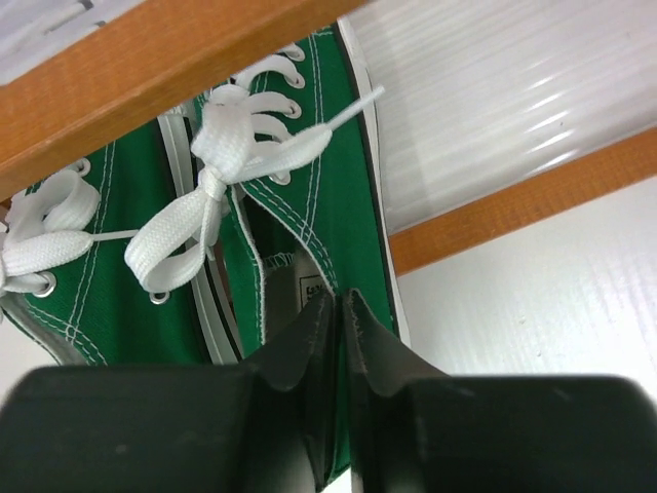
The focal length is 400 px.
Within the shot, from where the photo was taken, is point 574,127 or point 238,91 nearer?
point 238,91

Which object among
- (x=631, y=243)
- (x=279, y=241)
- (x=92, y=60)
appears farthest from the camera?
(x=631, y=243)

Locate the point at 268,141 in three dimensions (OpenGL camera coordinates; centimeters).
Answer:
(-2.2, 3.6, -13.5)

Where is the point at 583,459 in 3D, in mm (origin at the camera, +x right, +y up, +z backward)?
(18, -16, -29)

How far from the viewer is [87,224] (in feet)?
0.480

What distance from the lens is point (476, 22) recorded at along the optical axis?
22.2cm

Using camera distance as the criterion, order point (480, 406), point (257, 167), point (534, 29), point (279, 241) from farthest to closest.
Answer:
point (534, 29) > point (279, 241) > point (257, 167) > point (480, 406)

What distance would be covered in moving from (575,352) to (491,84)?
145mm

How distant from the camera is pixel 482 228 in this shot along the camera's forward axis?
194mm

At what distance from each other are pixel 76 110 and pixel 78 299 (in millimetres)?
93

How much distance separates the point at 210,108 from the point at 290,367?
0.084 metres

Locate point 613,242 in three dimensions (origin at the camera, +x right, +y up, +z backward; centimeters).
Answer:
(13.6, 0.2, -19.3)

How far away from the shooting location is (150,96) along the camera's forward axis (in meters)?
0.079

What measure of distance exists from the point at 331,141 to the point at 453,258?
3.61 inches

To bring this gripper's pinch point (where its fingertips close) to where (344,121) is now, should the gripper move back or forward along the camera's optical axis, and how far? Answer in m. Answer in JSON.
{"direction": "forward", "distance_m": 0.027}

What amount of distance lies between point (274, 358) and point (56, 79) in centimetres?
7.3

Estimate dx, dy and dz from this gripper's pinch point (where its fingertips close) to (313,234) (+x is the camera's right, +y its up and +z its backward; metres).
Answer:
(-0.008, 0.023, 0.009)

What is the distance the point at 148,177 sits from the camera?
0.177 m

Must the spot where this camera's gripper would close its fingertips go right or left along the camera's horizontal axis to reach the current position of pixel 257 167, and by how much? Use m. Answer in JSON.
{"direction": "left", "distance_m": 0.025}

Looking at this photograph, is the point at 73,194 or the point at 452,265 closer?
the point at 73,194

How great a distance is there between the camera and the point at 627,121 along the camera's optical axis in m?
0.196

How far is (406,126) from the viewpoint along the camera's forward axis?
226 mm

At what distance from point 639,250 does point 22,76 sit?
0.240 m

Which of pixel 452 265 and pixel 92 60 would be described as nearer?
pixel 92 60

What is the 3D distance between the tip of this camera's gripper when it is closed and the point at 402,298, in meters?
0.076

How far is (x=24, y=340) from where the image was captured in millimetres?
276

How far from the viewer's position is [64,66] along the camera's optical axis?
8.1 cm
